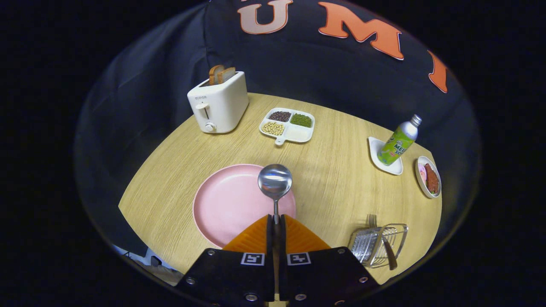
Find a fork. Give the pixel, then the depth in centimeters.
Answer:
[372, 220], 23.6 centimeters

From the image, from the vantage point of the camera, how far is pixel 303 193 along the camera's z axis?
0.294 meters

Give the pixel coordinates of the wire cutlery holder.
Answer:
(377,244)

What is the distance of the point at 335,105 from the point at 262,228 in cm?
68.2

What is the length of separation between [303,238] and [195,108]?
412mm

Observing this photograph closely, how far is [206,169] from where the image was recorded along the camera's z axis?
0.332 metres

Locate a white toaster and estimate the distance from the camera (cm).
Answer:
(218, 106), 32.3 cm

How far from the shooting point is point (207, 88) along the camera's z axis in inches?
11.59

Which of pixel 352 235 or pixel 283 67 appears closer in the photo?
pixel 352 235

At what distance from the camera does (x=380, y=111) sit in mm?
493

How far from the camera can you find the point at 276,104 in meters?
0.548

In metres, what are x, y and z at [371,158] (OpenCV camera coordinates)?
(0.288, -0.003, 0.356)

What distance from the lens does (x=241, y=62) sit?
59.3 centimetres

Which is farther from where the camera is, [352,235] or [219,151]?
[219,151]

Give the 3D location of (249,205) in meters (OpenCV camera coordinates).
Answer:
(-0.056, 0.109, 0.269)

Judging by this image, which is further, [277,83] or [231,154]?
[277,83]

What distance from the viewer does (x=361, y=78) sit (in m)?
0.415

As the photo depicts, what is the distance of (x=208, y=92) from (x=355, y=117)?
0.550 m

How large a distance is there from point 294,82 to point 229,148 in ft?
1.661

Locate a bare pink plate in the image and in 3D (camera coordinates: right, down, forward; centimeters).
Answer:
[226,204], at (-10.6, 11.0, 26.6)

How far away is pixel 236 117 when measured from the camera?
1.344 feet

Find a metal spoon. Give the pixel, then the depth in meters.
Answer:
[275, 182], 0.146 meters

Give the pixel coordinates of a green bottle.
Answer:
[399, 143]
